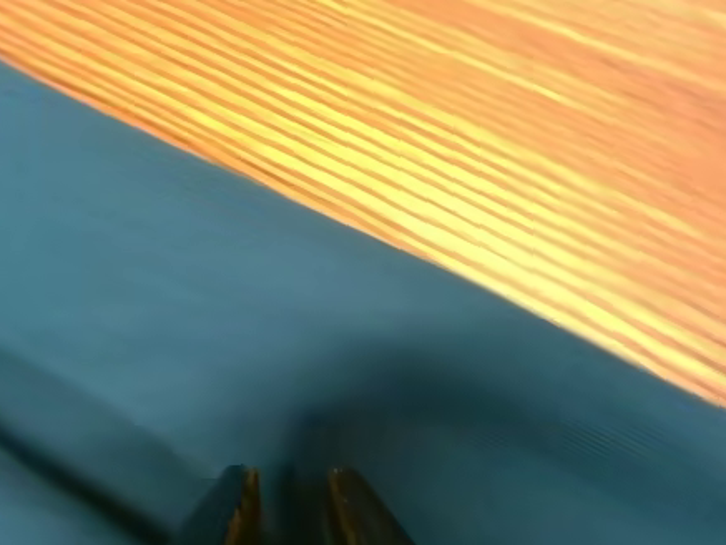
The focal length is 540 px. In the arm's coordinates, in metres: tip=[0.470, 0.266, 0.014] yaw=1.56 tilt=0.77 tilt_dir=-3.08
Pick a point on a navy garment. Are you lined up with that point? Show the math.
Navy garment: pixel (73, 324)
Where the gripper would land if lowered straight down: (295, 493)
Offset right in the image ~ -0.054 m
Offset up in the image ~ 0.037 m
Image right, in the arm's axes = (cos(yaw), sin(yaw)) = (cos(1.56), sin(1.56)) = (0.011, 1.000)
Image up, in the arm's axes = (-sin(yaw), cos(yaw)) = (-1.000, 0.011)
Move = offset right * image right + offset up * image up = -0.054 * (0.011, 1.000) + 0.037 * (-1.000, 0.011) = (-0.038, -0.054) m
Goal = tip + move = (0.470, 0.266) + (-0.038, -0.054) = (0.432, 0.212) m
Distance to move = sqrt((-0.038)**2 + (-0.054)**2) = 0.066 m
Lined up (within 0.02 m)? 0.066 >= 0.02, so no
